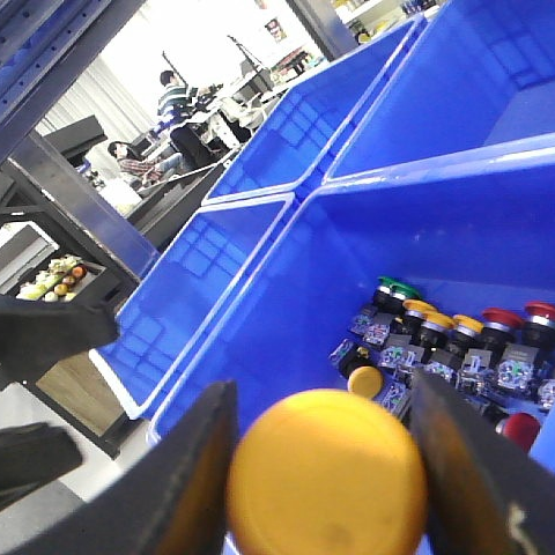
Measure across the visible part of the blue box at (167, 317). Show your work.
Physical span ≈ 31.7 cm
Opposite edges: (115, 392), (249, 200)
Span in pixels = √((249 - 115)² + (392 - 200)²) = 234 px
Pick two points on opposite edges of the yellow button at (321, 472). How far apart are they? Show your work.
Physical span ≈ 3.4 cm
Opposite edges: (230, 472), (423, 472)
Span in pixels = 423 - 230 = 193 px
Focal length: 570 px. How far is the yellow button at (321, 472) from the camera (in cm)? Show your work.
Distance = focal length × physical span / span in pixels = 570 × 3.4 / 193 = 10.0 cm
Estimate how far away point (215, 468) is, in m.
0.09
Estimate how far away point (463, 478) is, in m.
0.08
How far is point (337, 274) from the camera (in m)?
0.67
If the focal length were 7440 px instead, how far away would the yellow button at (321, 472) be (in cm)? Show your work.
Distance = focal length × physical span / span in pixels = 7440 × 3.4 / 193 = 131.1 cm
